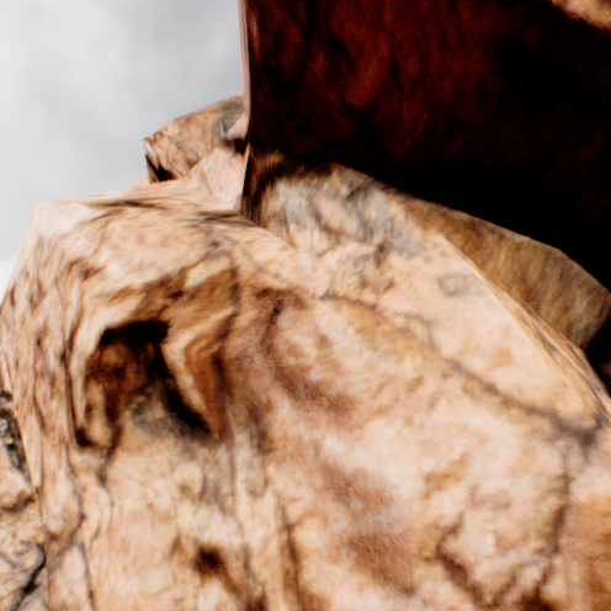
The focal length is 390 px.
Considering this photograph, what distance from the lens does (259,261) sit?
4589 mm

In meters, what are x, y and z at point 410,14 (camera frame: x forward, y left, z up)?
(3.41, -0.89, 2.43)

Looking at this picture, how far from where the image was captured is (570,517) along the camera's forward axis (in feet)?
8.02

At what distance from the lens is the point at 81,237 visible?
17.7ft

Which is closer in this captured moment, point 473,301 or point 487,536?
point 487,536

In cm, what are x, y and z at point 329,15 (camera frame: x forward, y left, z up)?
(375, -23, 263)

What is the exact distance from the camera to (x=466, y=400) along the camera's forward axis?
2.91 metres

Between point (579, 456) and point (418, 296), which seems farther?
point (418, 296)

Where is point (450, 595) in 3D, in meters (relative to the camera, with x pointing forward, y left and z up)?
(2.75, -1.08, -2.16)

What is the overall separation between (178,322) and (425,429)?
100 inches

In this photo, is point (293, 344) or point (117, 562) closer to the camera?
point (293, 344)

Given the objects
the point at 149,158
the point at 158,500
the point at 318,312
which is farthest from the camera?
the point at 149,158

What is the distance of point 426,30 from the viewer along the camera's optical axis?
11.3 ft

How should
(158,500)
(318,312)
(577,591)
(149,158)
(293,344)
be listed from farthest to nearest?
(149,158)
(158,500)
(318,312)
(293,344)
(577,591)

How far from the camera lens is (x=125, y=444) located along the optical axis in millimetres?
4263

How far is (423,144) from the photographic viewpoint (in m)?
4.34

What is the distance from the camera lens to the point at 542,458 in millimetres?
2555

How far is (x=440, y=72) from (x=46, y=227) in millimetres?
5550

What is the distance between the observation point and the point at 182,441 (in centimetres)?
403

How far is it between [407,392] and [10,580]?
487 inches

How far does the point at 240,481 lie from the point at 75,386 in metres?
2.27

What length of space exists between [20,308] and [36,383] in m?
1.46

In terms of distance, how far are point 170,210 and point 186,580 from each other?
4800 millimetres
